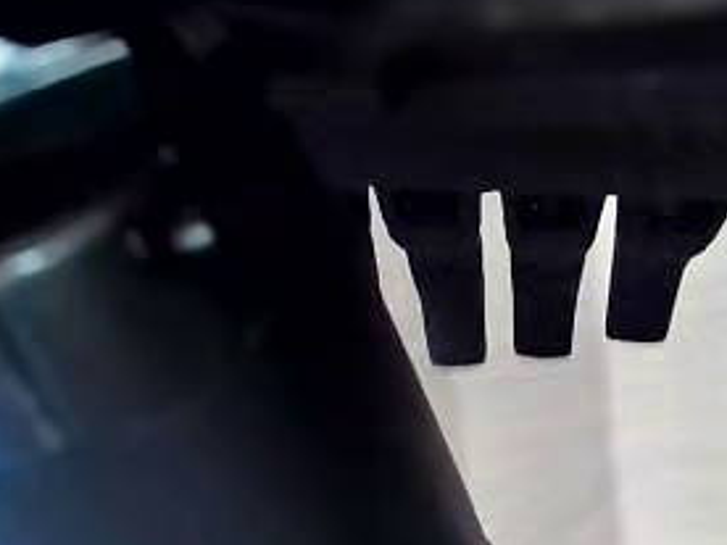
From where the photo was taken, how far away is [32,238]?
0.05m

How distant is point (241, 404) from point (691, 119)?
0.04 metres

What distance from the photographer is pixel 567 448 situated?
41.4cm

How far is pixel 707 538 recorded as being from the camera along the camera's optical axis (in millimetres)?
405

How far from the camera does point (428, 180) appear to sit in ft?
0.23

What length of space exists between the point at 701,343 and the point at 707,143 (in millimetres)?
367

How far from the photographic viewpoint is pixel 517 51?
53mm

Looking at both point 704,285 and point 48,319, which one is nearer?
point 48,319

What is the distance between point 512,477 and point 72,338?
0.40 meters

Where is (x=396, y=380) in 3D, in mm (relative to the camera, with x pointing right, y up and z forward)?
(2, -8, 59)

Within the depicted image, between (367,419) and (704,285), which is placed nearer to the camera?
(367,419)

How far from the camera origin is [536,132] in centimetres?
6.2

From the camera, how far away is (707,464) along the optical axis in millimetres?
400

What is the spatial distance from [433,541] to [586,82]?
0.117 ft

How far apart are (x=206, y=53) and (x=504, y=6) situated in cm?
1.9

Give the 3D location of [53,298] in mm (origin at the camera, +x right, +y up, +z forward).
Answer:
(-16, -2, 46)

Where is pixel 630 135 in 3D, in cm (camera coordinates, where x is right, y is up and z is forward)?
(2.1, 1.1, 6.2)

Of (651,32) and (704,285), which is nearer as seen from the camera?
(651,32)

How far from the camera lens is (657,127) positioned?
61mm

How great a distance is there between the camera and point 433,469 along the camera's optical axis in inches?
2.39
